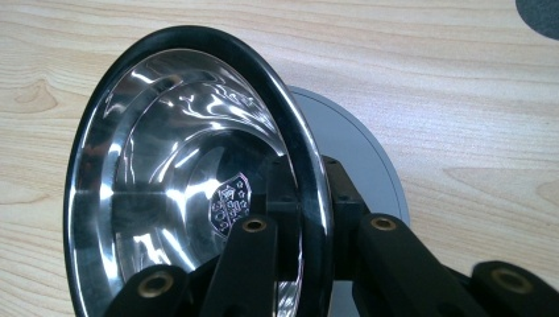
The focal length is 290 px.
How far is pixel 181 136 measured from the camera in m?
0.163

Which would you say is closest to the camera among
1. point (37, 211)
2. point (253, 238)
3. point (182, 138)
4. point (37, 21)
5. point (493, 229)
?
point (253, 238)

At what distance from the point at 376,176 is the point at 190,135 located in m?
0.103

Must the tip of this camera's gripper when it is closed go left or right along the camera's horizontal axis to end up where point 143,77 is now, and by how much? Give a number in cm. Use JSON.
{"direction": "left", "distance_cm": 7.3}

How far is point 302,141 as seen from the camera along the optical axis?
7.7 centimetres

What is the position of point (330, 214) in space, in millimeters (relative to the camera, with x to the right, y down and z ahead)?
(13, 15, 74)

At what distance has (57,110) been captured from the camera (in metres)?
0.200

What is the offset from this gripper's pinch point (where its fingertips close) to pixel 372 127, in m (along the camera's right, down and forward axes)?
(0.041, -0.023, 0.041)

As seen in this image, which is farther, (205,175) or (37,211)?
(37,211)

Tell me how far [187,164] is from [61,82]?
0.125 meters

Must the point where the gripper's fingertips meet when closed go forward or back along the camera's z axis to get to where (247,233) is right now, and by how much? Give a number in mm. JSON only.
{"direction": "back", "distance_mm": 44}

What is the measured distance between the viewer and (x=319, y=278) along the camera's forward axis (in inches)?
2.88

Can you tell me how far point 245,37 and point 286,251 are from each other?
148 mm

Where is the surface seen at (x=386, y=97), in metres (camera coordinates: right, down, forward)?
(0.059, -0.033, 0.156)

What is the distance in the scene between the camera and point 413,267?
56mm

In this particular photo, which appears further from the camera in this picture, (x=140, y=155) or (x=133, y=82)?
(x=140, y=155)

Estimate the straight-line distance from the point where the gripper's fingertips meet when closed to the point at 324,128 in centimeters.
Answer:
5.2

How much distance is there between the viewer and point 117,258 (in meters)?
0.161

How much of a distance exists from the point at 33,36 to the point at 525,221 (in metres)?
0.338

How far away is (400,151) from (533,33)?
9.1 cm

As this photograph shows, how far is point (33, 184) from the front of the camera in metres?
0.191

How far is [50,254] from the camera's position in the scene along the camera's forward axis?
0.585 ft

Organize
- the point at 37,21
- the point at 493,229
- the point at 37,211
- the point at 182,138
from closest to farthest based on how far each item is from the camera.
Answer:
1. the point at 493,229
2. the point at 182,138
3. the point at 37,211
4. the point at 37,21

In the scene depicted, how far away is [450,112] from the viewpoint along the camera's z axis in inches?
5.80

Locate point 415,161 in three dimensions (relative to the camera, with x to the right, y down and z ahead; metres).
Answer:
(0.070, 0.002, 0.146)

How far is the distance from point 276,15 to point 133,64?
3.76 inches

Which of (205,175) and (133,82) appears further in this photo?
(205,175)
